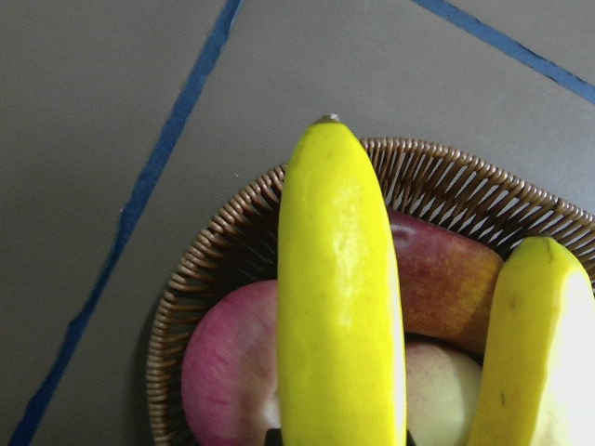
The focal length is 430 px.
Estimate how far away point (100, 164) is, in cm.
23.6
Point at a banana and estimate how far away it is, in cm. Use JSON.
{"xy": [339, 322], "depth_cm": 11.1}
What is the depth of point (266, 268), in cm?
22.7
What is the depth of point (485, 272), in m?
0.20
